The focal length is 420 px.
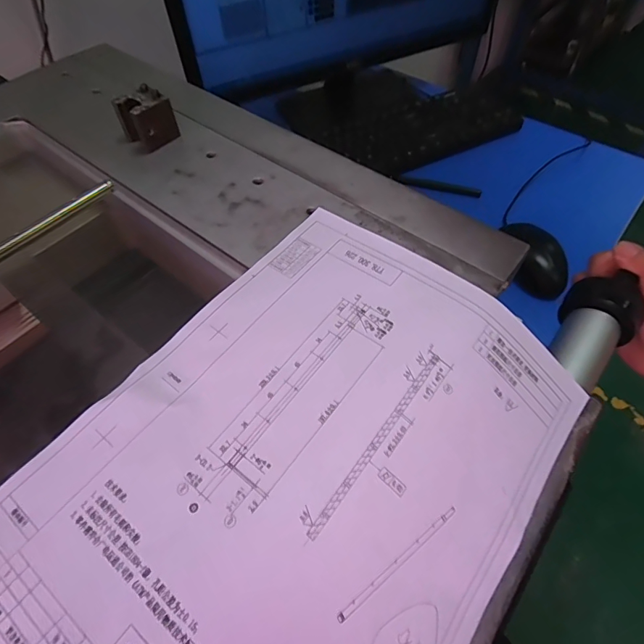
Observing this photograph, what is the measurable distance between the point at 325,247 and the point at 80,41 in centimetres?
60.3

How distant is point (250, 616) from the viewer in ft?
0.532

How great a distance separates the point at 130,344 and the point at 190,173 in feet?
0.475

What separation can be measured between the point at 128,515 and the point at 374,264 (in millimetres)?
181

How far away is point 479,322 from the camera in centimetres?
23.6

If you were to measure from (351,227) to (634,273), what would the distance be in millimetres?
204

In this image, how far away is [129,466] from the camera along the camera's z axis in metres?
0.191

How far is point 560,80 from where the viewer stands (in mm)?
1713

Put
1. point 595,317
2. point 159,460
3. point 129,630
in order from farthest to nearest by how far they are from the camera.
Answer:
1. point 595,317
2. point 159,460
3. point 129,630

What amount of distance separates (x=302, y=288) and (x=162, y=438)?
110 mm

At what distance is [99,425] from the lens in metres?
0.202

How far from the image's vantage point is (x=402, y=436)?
7.93 inches

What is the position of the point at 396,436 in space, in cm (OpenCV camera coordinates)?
(3.5, 5.5, 20.1)

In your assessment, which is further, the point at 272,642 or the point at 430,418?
the point at 430,418

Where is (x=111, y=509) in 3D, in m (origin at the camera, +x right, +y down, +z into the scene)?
(-0.090, 0.080, 0.182)

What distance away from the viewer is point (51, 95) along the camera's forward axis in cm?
37.2

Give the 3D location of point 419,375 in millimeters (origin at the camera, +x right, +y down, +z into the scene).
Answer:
(50, 27, 217)

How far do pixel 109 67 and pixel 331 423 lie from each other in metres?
0.399

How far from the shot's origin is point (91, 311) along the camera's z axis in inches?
9.53

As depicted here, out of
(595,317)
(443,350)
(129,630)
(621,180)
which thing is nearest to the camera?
(129,630)

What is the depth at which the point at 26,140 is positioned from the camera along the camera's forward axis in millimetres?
335

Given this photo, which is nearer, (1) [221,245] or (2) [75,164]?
(1) [221,245]

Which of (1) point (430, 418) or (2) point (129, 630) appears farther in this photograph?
(1) point (430, 418)
